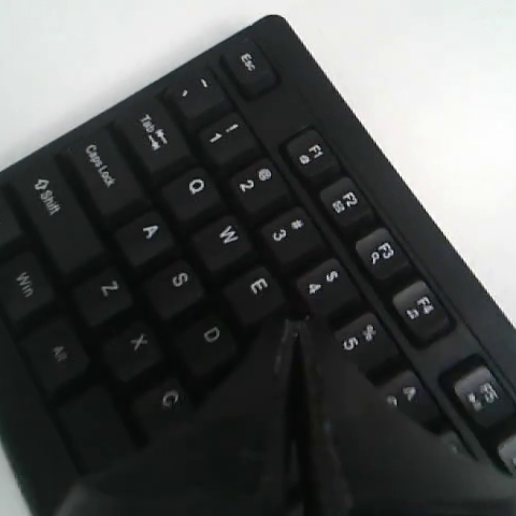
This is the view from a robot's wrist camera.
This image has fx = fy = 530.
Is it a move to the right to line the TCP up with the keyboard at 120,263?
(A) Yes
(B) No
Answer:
B
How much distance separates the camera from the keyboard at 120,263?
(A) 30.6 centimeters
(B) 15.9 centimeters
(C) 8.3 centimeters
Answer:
B
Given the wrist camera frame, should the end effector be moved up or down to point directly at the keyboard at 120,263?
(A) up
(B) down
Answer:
A
